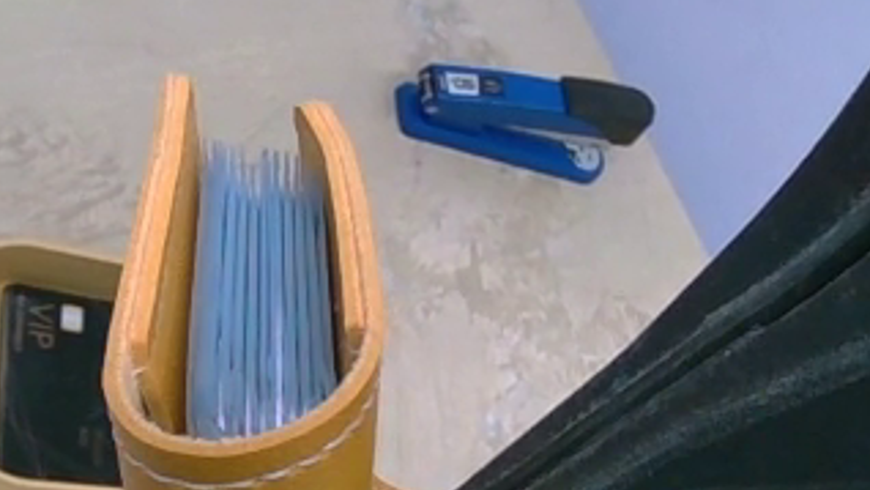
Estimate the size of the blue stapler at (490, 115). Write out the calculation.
Real size ≈ 14.8 cm
Endpoints: (394, 99), (634, 139)
Apparent size = √((634 - 394)² + (139 - 99)²) = 243 px
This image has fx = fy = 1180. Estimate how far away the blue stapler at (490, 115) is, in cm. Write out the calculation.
Distance from the camera = focal length × real size / apparent size = 1180 × 14.8 / 243 = 71.9 cm
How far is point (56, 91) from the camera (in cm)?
54.4
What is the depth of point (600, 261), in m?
0.716
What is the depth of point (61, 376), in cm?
47.7
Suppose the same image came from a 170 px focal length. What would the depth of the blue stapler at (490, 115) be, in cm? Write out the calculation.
Distance from the camera = focal length × real size / apparent size = 170 × 14.8 / 243 = 10.4 cm
